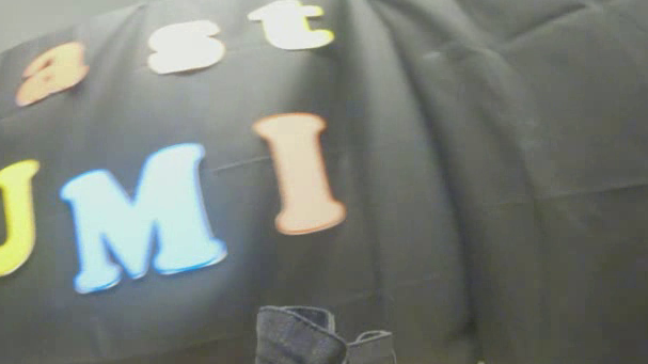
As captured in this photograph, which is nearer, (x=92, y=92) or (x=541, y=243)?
(x=541, y=243)

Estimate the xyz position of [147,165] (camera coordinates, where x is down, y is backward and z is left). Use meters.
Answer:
(-0.059, -0.711, 0.377)

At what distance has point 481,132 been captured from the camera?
0.722m

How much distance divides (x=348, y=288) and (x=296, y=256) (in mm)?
134

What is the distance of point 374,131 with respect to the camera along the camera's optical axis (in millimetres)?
824

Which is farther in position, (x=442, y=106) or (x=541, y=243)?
(x=442, y=106)

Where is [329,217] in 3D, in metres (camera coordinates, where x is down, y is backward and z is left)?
(0.083, -0.744, -0.012)

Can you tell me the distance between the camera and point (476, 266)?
2.339 ft

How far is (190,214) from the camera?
69.1cm

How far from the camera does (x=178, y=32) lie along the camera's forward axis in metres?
0.859

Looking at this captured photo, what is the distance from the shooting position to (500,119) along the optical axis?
686 millimetres

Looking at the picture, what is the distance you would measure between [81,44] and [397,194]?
1003mm

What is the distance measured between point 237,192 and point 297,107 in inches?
10.83

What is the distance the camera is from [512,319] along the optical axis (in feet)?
1.942

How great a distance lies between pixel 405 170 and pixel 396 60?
366 millimetres

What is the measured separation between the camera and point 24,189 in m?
0.638

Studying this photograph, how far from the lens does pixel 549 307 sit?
513 millimetres

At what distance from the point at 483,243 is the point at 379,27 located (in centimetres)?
72.0

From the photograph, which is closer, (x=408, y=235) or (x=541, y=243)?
(x=541, y=243)

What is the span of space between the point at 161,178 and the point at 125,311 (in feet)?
1.088

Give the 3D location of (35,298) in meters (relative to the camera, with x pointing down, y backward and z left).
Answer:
(0.249, -0.557, 0.648)
